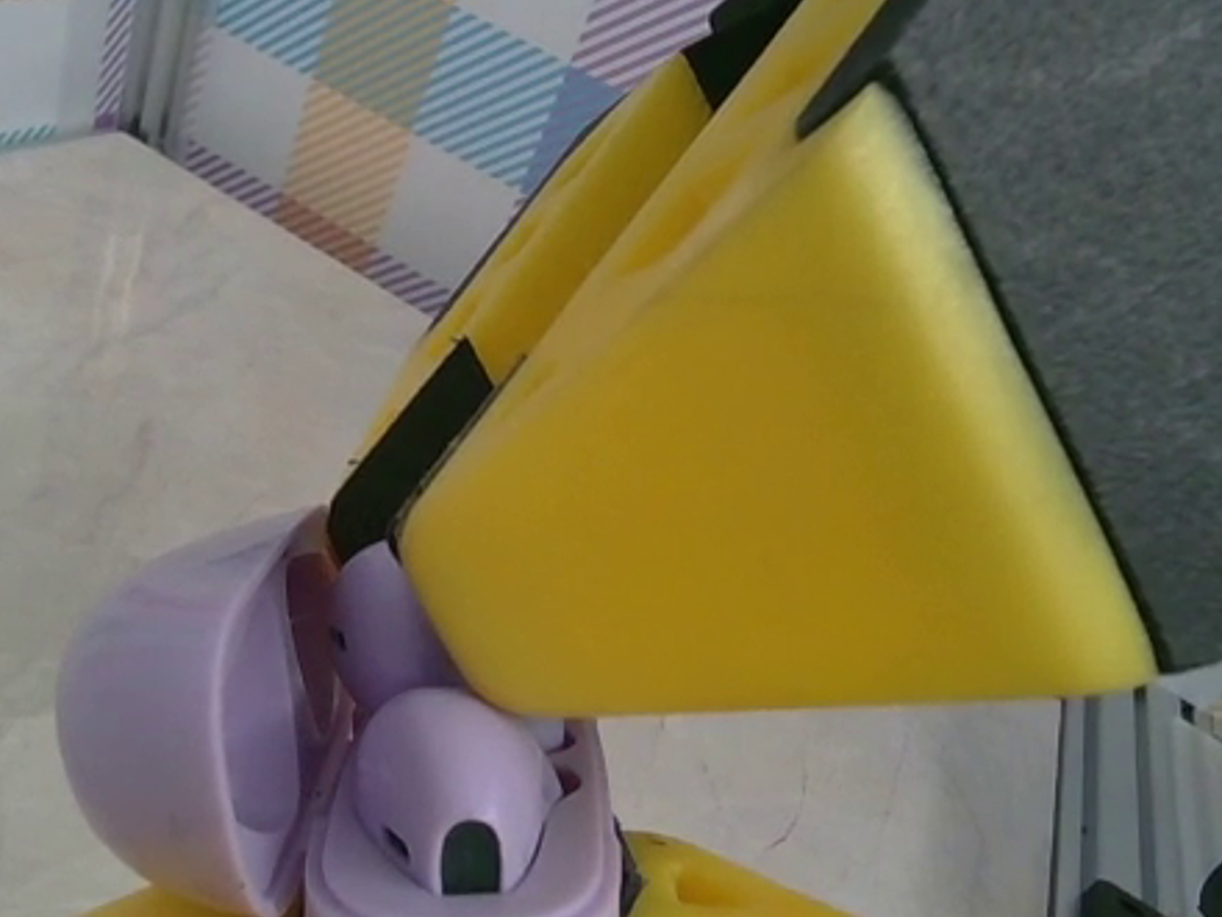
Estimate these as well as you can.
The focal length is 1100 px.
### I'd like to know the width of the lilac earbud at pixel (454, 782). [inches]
0.5 inches or so.

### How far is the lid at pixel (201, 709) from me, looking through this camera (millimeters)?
It's roughly 61 millimeters from the lens.

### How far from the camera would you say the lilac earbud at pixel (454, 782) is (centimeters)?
Approximately 6.4 centimeters.

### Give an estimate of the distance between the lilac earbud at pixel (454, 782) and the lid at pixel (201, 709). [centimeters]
Looks like 1.5 centimeters.

